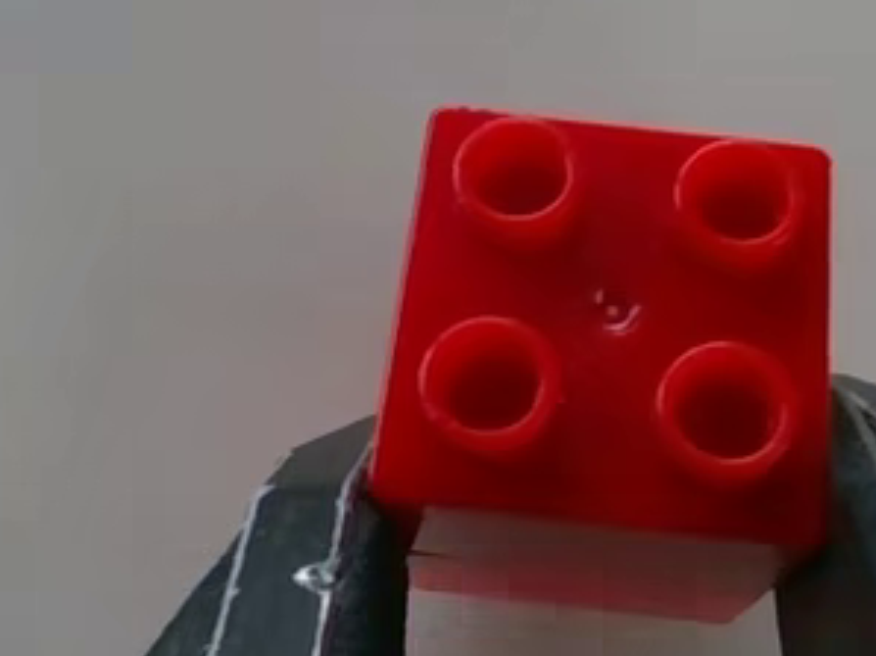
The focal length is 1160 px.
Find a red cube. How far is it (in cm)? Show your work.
Position in the image: (612, 354)
Endpoints: (400, 304), (827, 349)
Span in the image = sqrt((827 - 400)^2 + (349 - 304)^2) = 429 px
Physical span ≈ 3.0 cm
Distance = focal length * physical span / span in the image = 1160 * 3.0 / 429 = 8.1 cm
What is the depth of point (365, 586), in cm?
7.1
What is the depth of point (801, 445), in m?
0.08
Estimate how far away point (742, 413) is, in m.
0.08
